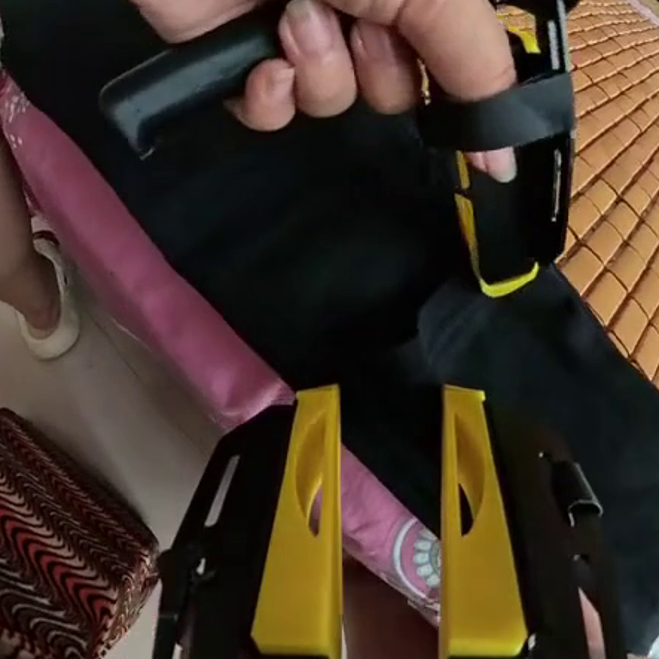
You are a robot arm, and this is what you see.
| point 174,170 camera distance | 18.5 cm |
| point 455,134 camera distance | 10.0 cm |
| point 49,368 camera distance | 65.9 cm |
